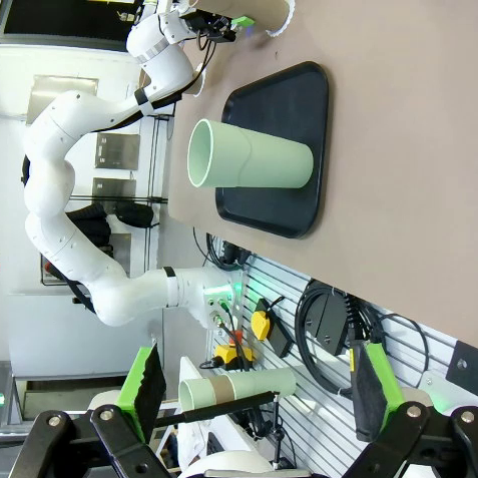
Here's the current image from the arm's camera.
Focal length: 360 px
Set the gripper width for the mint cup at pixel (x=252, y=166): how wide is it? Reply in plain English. Probably around 7.5 centimeters.
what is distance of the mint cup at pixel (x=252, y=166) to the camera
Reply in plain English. 44.7 centimeters, roughly.
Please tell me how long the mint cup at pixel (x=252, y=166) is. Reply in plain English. I'd say 17.3 centimeters.
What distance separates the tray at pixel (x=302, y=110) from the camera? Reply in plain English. About 51.3 centimeters.
